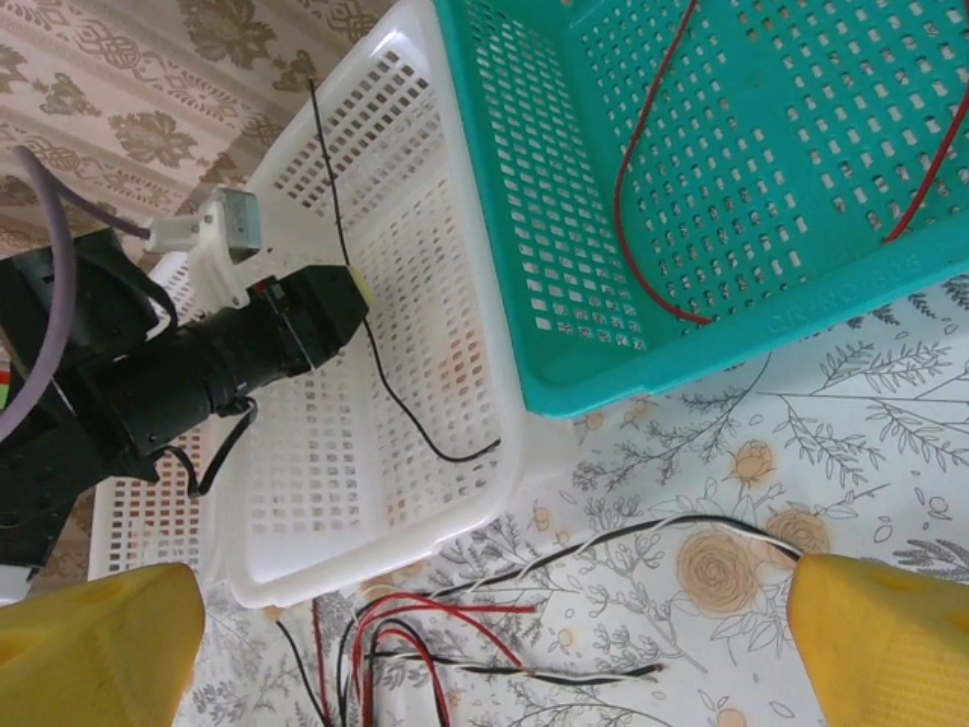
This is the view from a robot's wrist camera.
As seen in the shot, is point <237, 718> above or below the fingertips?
Below.
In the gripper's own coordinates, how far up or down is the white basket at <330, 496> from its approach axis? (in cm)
21.2 cm down.
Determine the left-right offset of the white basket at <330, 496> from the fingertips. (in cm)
12.0 cm left.
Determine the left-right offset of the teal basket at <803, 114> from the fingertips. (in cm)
16.3 cm right.
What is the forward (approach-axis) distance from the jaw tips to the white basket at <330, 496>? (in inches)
About 11.8 in.
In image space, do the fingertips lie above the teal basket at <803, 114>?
No.
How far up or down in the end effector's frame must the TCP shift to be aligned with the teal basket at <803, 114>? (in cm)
6.0 cm up.
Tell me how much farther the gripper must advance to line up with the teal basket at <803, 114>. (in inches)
About 10.1 in.
